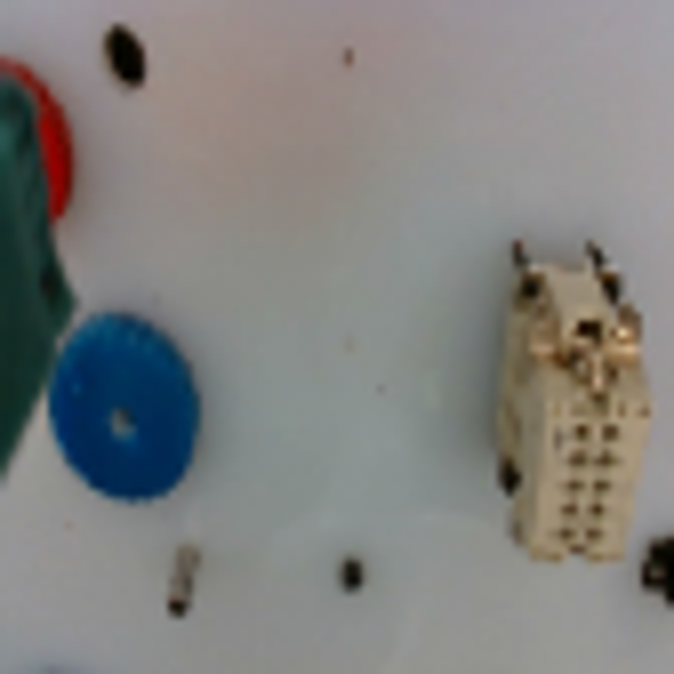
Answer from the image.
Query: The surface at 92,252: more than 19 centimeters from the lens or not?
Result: yep
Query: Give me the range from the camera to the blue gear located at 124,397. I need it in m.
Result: 0.273 meters
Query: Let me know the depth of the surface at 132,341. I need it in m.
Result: 0.262 meters
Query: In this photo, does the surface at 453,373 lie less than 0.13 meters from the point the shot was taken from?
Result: nope
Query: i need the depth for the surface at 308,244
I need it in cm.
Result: 24.6 centimeters
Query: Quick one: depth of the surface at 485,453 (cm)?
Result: 26.9 centimeters
